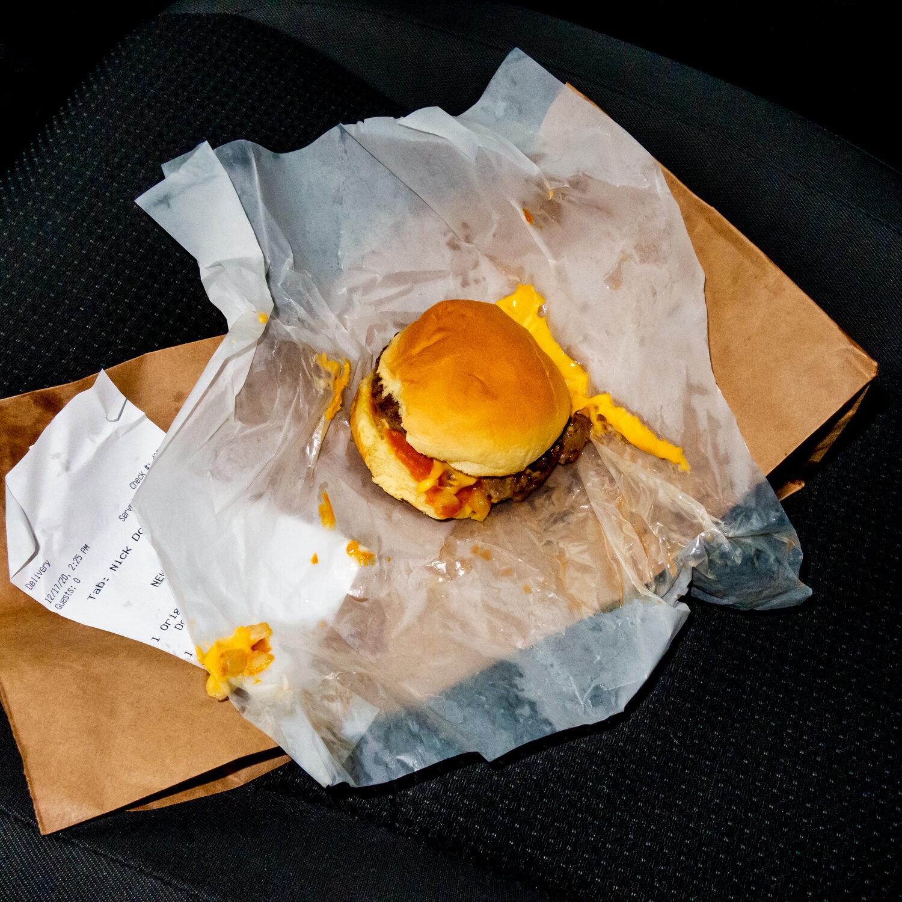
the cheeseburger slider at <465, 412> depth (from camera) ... 31.2 centimetres.
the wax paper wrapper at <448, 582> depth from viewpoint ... 33.9 centimetres.
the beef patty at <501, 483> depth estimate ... 33.5 centimetres.
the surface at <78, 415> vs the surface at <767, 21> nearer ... The surface at <78, 415>.
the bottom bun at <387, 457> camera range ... 33.1 centimetres.
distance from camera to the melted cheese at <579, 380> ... 34.7 centimetres.
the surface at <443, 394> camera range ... 31.3 centimetres.
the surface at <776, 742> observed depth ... 34.5 centimetres.
